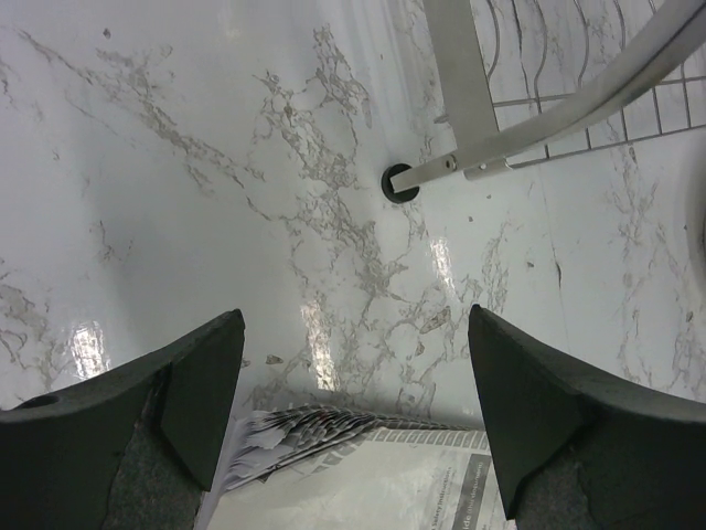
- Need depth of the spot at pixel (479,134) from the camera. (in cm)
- 19 cm
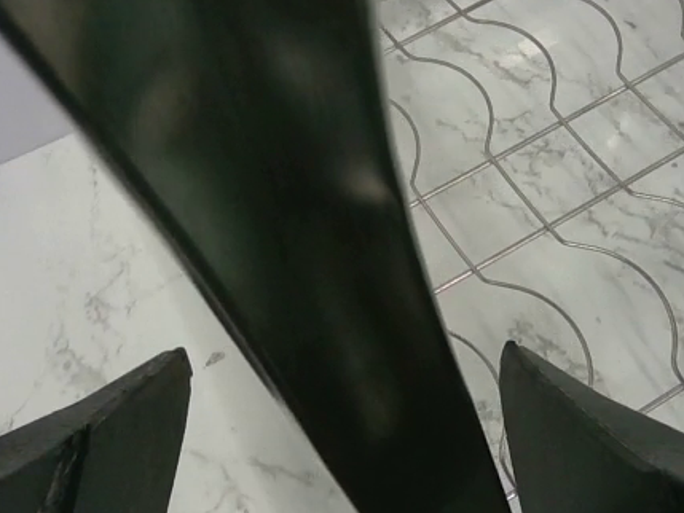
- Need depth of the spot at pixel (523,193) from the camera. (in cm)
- 33 cm
